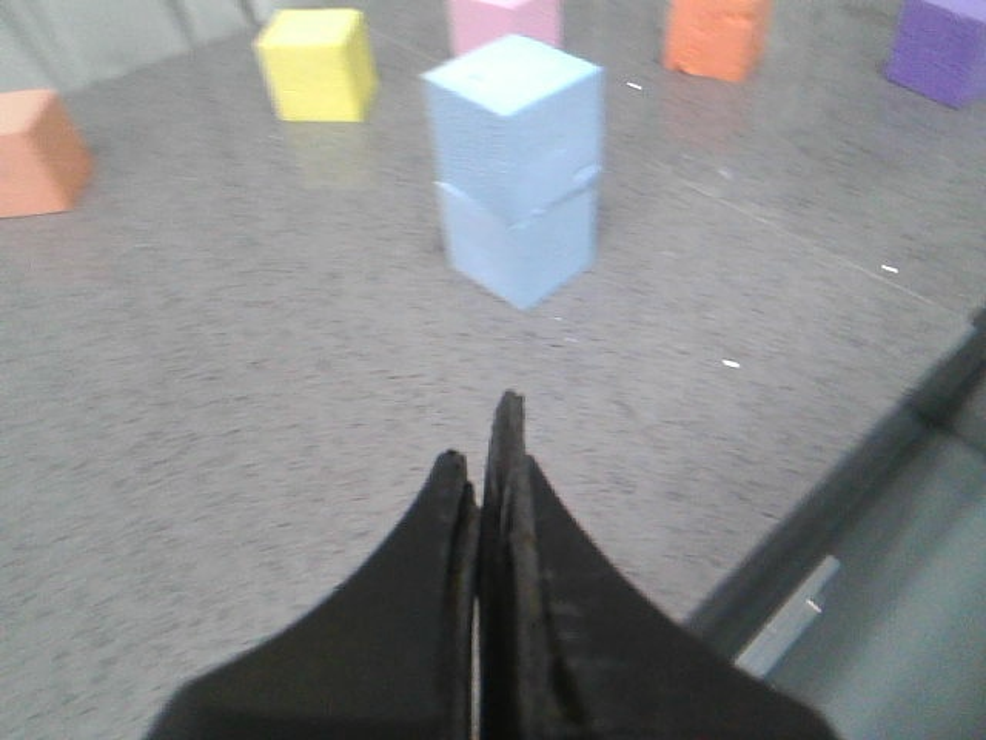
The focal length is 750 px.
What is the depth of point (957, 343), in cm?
37.7
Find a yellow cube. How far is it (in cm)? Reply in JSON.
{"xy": [316, 63], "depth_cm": 54.4}
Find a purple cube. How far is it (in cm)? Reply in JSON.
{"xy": [939, 47], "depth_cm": 52.0}
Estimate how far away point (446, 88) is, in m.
0.35
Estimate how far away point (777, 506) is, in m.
0.32
